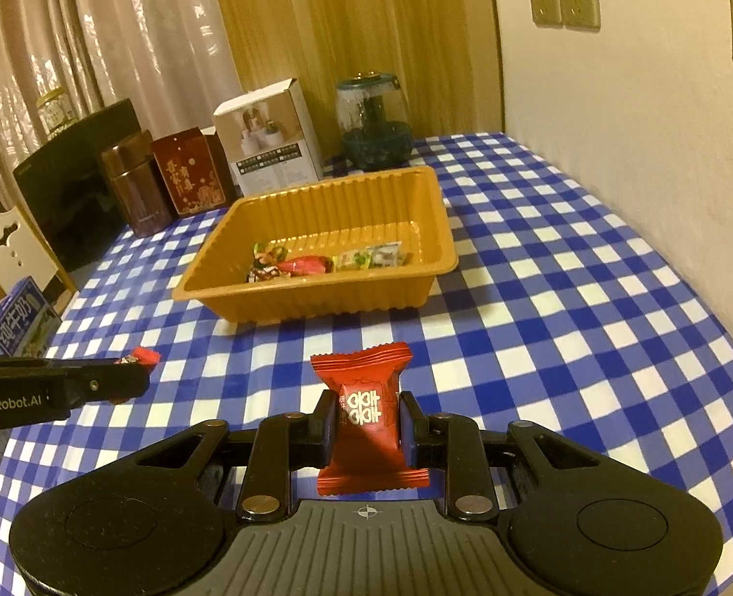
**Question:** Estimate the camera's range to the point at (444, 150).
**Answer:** 25.4 inches.

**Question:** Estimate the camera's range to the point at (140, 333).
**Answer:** 15.8 inches.

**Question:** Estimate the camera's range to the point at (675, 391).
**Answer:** 8.4 inches.

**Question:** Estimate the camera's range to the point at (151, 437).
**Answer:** 11.1 inches.

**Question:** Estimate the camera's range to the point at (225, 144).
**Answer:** 20.9 inches.

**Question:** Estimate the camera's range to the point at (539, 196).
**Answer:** 18.5 inches.

